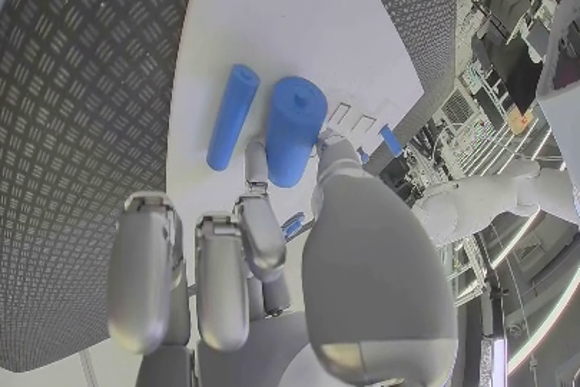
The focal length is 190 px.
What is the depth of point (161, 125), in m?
0.08
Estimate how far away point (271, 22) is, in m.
0.07
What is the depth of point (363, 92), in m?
0.17
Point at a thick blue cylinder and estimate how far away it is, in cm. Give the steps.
Pixel: (241, 89)
Edge pixels: (214, 168), (248, 67)
Apparent size = √((248 − 214)² + (168 − 67)²) = 107 px
Actual size ≈ 4.8 cm
Depth = focal length × actual size / apparent size = 190 × 4.8 / 107 = 8.5 cm
